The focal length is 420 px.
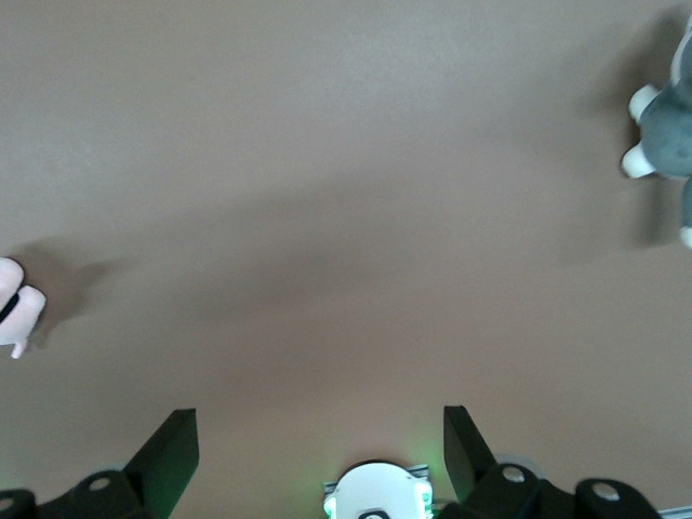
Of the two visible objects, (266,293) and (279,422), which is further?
(279,422)

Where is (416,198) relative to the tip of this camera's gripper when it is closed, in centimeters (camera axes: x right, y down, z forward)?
(10.4, -14.6, 40.9)

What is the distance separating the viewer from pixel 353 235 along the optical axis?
0.589 meters

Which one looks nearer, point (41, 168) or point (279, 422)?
point (41, 168)

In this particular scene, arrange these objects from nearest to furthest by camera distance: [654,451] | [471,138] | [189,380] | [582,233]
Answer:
[471,138], [582,233], [189,380], [654,451]

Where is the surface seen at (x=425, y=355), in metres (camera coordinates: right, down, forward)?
(0.119, 0.146, 0.649)

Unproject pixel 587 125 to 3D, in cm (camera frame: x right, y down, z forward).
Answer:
(31.3, -17.7, 54.3)

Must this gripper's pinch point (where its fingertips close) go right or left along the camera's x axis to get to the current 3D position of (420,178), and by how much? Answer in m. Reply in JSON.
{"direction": "right", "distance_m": 0.107}

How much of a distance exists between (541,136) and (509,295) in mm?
227

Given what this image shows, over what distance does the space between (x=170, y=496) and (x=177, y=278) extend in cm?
52.3

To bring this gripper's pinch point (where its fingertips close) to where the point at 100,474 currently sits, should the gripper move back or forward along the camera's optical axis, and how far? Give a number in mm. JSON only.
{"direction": "back", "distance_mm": 57}

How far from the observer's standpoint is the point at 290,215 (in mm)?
580

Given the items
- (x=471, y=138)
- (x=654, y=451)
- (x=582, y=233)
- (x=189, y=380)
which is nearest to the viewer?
(x=471, y=138)

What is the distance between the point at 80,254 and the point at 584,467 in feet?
2.906

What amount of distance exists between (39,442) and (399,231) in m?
0.700

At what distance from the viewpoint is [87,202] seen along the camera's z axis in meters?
0.574

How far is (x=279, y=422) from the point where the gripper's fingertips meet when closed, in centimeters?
57.4

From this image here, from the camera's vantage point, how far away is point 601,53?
51.5 cm

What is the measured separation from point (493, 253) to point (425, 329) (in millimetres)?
151

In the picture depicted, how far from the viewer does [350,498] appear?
676mm

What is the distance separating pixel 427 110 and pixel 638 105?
26.4cm

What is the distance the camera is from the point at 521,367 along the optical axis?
0.656 metres

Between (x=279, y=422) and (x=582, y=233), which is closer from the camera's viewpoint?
(x=582, y=233)

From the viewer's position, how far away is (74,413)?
68.5cm

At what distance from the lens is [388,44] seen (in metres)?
0.512

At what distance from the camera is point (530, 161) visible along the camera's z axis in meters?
0.557

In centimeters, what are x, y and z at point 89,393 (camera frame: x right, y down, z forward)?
(-42.1, 21.4, 67.3)
